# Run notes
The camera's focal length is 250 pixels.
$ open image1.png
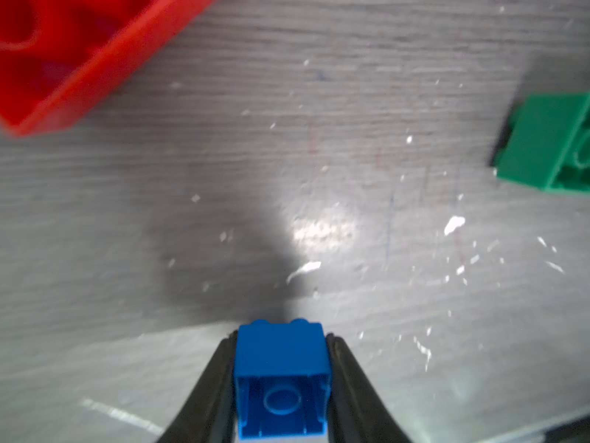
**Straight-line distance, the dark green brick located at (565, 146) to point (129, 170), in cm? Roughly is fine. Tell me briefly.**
About 15 cm apart.

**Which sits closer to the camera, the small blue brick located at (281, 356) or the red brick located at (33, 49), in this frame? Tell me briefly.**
It's the red brick.

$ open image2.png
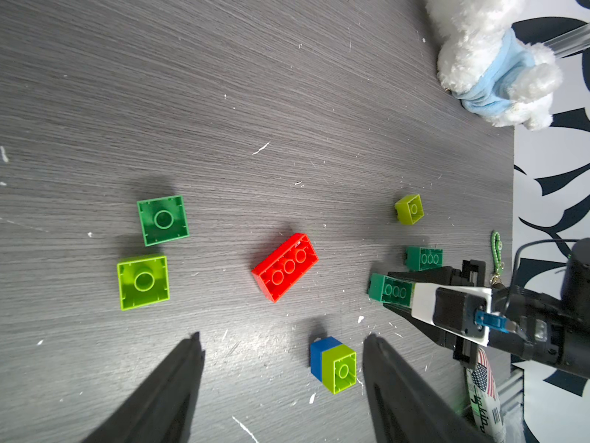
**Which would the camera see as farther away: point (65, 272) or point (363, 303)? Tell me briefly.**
It's point (363, 303).

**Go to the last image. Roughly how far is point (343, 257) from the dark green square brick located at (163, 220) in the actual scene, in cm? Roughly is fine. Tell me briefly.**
~21 cm

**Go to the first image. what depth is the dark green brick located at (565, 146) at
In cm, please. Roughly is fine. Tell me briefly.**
Somewhere near 9 cm.

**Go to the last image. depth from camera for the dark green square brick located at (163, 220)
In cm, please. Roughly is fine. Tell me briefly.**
Close to 19 cm.

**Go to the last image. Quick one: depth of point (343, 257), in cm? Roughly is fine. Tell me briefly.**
32 cm or so.

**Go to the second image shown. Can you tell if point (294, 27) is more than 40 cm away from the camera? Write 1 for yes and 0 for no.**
0

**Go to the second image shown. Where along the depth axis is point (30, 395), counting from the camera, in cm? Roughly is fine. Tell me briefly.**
It's roughly 16 cm from the lens.

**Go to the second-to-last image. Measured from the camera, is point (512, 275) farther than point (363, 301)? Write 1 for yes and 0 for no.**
1

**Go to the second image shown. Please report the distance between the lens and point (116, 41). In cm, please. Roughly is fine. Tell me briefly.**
Maybe 18 cm.

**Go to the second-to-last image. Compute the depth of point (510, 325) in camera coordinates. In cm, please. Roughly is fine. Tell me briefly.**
Approximately 17 cm.

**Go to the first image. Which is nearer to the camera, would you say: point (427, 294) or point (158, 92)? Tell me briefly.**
Closer: point (158, 92)

